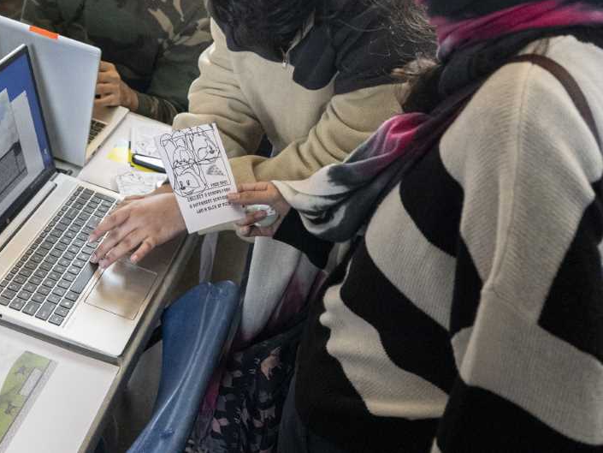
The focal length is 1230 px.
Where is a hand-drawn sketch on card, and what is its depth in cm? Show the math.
Pixel: (199, 175)
Edge pixels: (184, 128), (215, 225)
Apparent size = sqrt((215 - 184)**2 + (225 - 128)**2) = 102 px
Actual size ~ 14.6 cm
Depth = focal length * actual size / apparent size = 1230 * 14.6 / 102 = 176.1 cm
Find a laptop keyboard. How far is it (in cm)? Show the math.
Pixel: (56, 261)
Edge pixels: (24, 312), (99, 193)
Apparent size = sqrt((99 - 24)**2 + (312 - 193)**2) = 141 px
Actual size ~ 20.7 cm
Depth = focal length * actual size / apparent size = 1230 * 20.7 / 141 = 180.6 cm
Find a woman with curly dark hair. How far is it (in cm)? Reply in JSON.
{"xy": [281, 20], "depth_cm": 177.1}
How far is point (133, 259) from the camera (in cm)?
178.7
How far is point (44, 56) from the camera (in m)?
1.966
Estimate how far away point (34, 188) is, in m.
1.934
